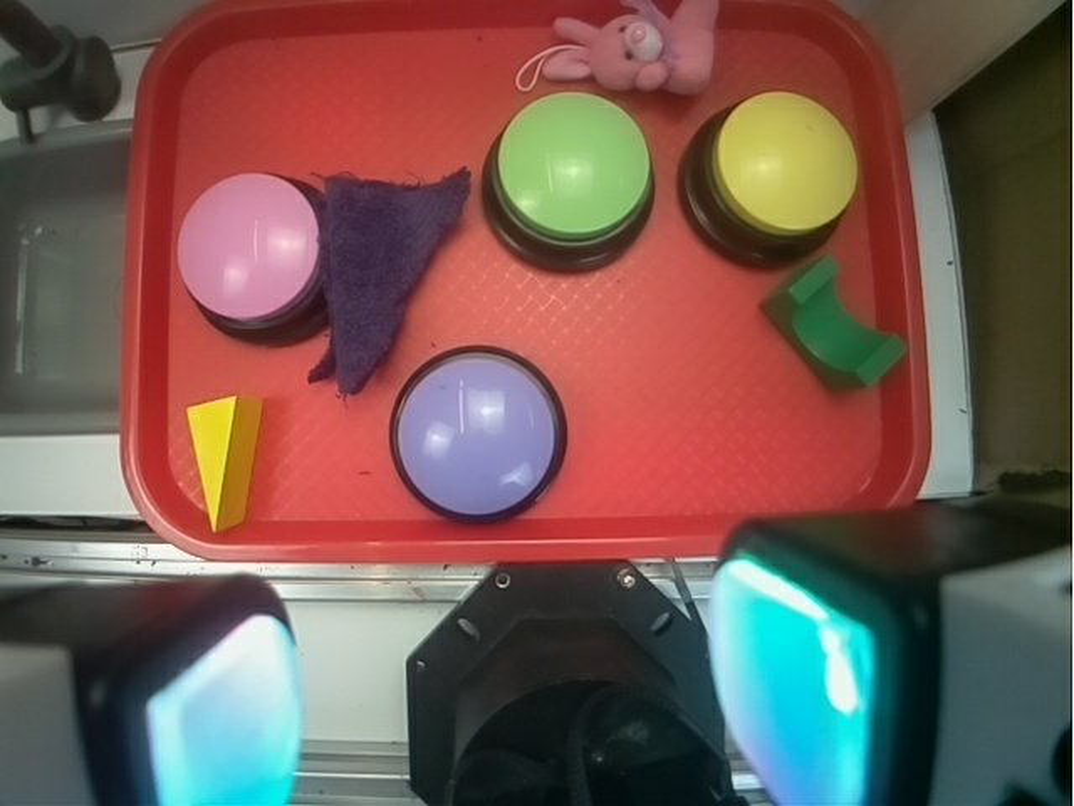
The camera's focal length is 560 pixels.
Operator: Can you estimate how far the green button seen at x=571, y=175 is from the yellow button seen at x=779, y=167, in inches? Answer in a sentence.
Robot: The yellow button seen at x=779, y=167 and the green button seen at x=571, y=175 are 3.9 in apart.
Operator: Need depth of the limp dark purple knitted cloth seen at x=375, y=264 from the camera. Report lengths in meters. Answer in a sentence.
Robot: Seen from the camera, the limp dark purple knitted cloth seen at x=375, y=264 lies at a depth of 0.254 m.
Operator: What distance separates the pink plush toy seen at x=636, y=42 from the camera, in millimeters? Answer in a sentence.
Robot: The distance from the camera to the pink plush toy seen at x=636, y=42 is 258 mm.
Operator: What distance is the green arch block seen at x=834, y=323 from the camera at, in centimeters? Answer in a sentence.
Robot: From the lens, the green arch block seen at x=834, y=323 is about 27.8 cm away.
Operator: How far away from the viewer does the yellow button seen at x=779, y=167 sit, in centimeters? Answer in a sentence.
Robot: The yellow button seen at x=779, y=167 has a depth from the camera of 25.4 cm.
